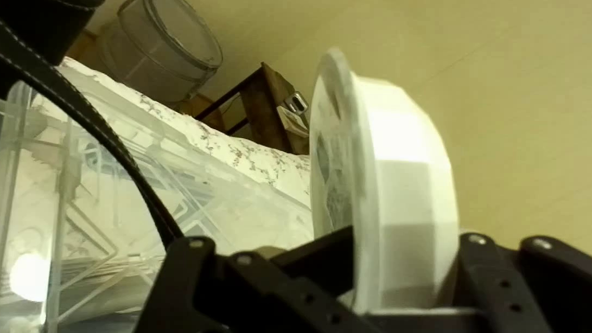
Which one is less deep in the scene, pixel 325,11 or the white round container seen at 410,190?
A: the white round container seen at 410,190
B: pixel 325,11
A: the white round container seen at 410,190
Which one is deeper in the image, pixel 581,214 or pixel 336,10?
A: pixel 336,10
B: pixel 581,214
A: pixel 336,10
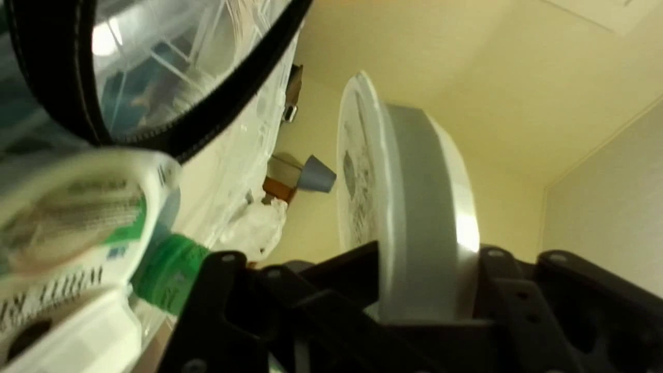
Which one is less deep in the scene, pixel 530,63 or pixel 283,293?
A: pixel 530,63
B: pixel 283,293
B: pixel 283,293
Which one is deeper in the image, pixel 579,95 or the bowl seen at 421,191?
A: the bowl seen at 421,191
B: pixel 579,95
B: pixel 579,95
